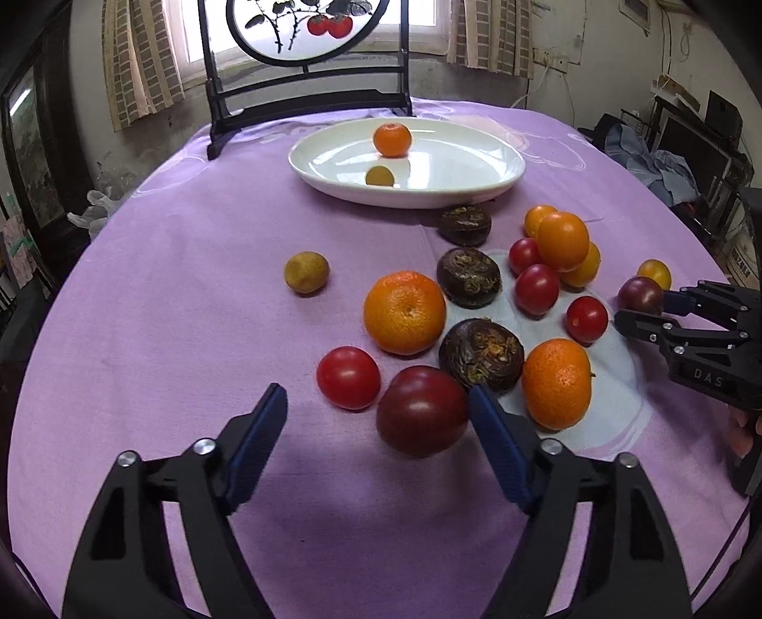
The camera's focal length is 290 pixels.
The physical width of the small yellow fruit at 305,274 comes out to 2.9 centimetres.
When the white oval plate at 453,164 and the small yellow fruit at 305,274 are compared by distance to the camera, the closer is the small yellow fruit.
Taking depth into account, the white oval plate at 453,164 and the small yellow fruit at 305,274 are 23.7 centimetres apart.
